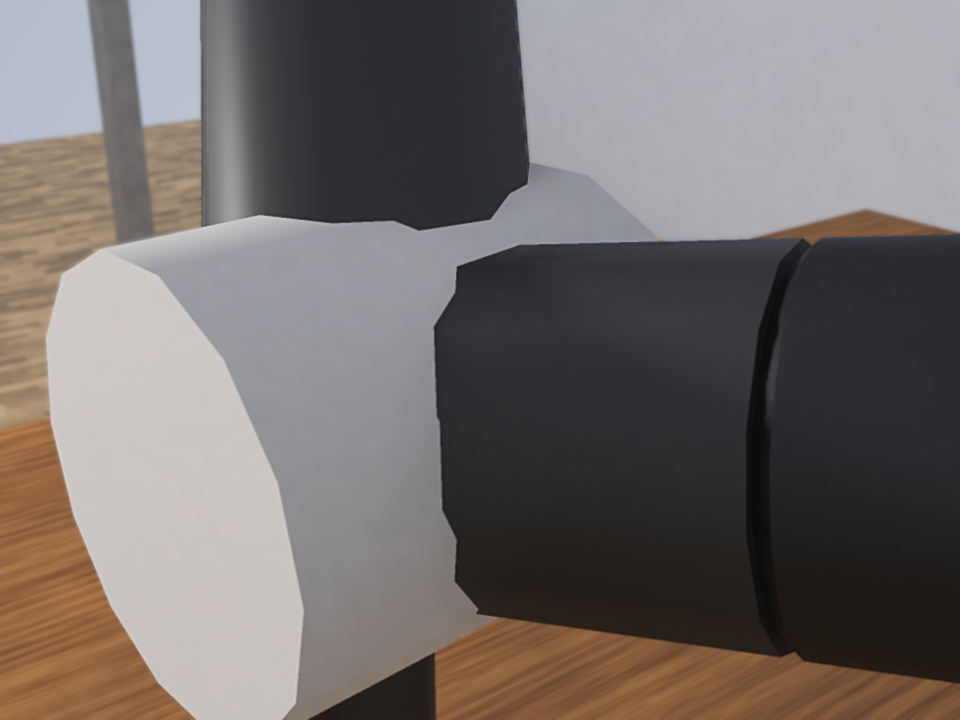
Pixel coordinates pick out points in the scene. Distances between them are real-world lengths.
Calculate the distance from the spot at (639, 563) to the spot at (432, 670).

0.264 metres

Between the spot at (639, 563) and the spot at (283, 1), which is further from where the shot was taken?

The spot at (283, 1)

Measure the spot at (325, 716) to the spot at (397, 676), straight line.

0.026 metres

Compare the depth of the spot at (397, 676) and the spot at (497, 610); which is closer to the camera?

The spot at (497, 610)

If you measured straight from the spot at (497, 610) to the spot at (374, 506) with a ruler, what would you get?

0.031 metres

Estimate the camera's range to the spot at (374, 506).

0.154 metres

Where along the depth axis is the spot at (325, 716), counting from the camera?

0.376 metres

